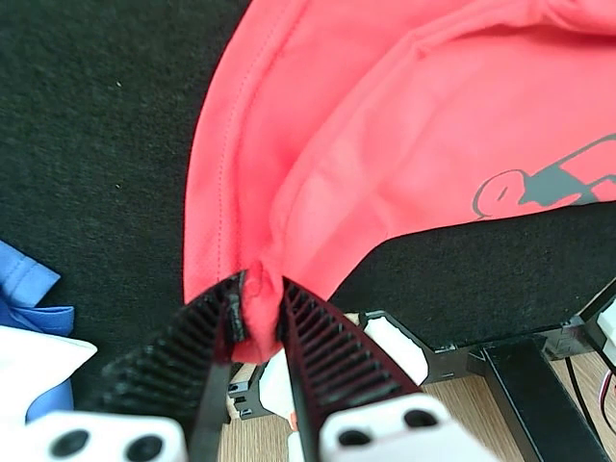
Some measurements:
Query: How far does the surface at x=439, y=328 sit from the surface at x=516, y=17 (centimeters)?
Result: 18.2 centimeters.
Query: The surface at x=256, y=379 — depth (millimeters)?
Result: 284 millimeters.
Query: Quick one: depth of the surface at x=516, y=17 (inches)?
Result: 6.4 inches.
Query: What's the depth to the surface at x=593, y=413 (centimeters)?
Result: 32.3 centimeters.
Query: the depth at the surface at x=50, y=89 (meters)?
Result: 0.167 meters.
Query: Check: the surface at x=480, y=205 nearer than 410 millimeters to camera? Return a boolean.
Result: True
